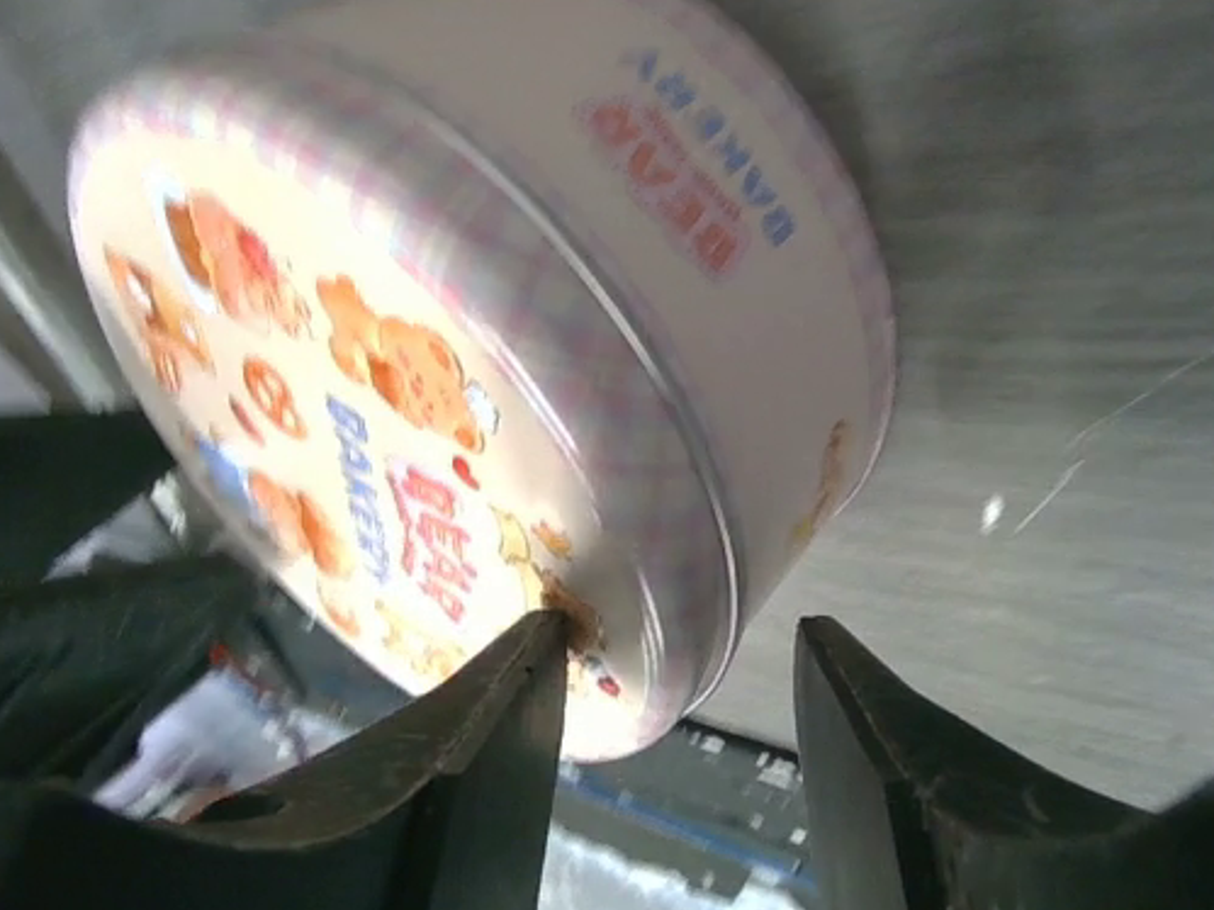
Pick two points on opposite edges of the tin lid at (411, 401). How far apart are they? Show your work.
Physical size ~ 11.6 cm
Edges: (135, 77), (677, 714)
Size in the image = sqrt((677 - 135)**2 + (714 - 77)**2) = 836 px
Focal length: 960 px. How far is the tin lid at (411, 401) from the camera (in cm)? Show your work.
Depth = focal length * physical size / size in the image = 960 * 11.6 / 836 = 13.3 cm
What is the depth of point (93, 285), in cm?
16.7
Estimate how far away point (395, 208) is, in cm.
11.1
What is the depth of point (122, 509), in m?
0.228
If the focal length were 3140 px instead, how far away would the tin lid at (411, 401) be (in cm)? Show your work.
Depth = focal length * physical size / size in the image = 3140 * 11.6 / 836 = 43.6 cm
